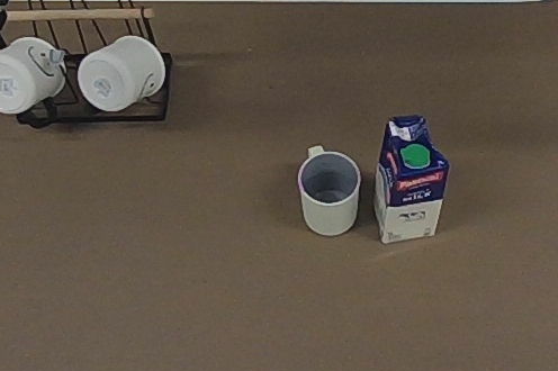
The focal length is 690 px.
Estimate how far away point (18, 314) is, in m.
0.898
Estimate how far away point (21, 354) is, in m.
0.865
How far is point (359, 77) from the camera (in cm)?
114.6
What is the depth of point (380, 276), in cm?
94.0
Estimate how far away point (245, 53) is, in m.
1.172
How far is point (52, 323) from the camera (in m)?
0.891
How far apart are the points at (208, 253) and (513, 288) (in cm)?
41.9
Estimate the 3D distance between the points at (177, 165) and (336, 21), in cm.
38.4
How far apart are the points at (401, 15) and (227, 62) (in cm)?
31.8
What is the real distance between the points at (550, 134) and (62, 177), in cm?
74.4
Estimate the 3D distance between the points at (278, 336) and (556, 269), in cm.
38.7
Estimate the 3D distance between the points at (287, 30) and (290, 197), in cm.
34.0
